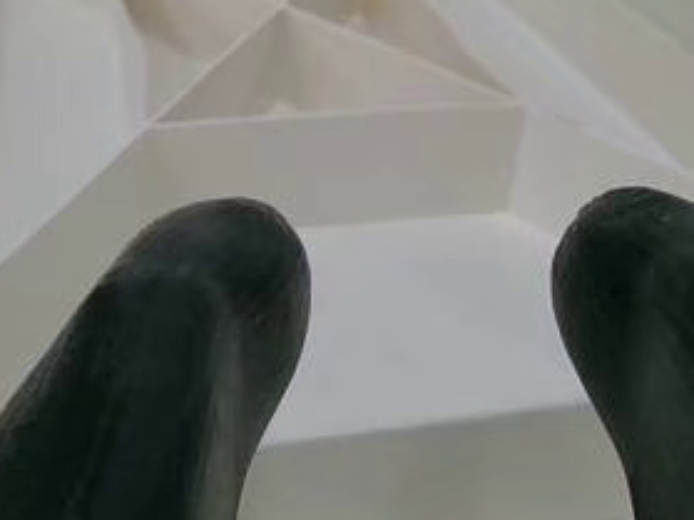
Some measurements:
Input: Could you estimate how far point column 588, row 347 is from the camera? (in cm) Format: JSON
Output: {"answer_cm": 9.4}
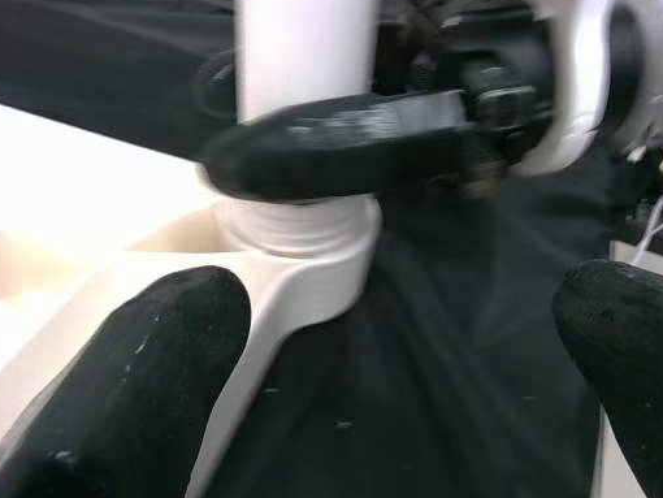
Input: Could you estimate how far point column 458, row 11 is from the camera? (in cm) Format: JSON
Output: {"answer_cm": 14.6}
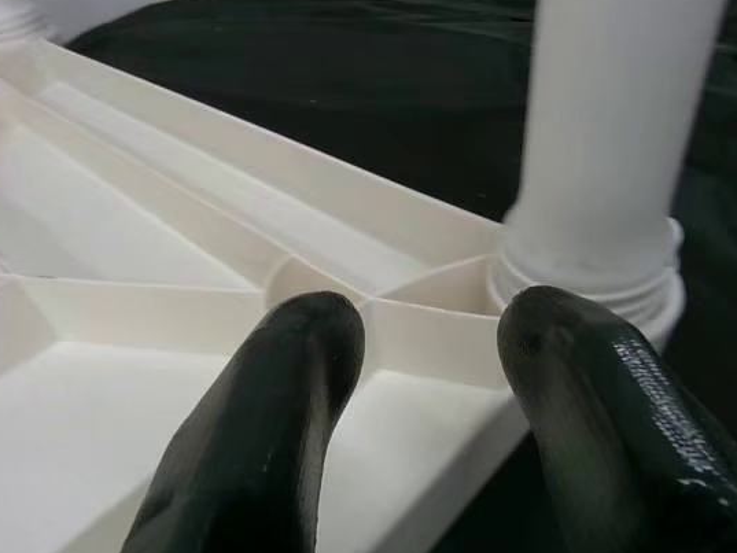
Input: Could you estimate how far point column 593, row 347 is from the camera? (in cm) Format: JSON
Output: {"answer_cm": 7.0}
